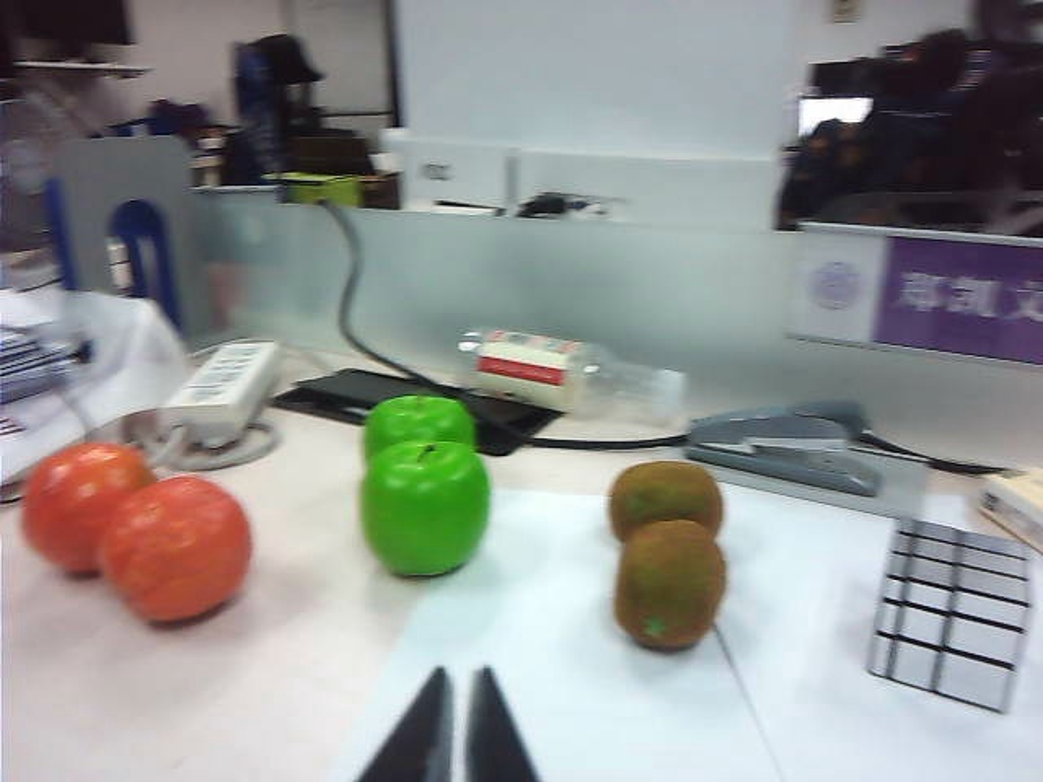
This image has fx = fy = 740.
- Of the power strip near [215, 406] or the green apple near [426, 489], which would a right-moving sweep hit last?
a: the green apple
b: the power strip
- a
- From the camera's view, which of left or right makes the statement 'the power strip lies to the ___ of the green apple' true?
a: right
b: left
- b
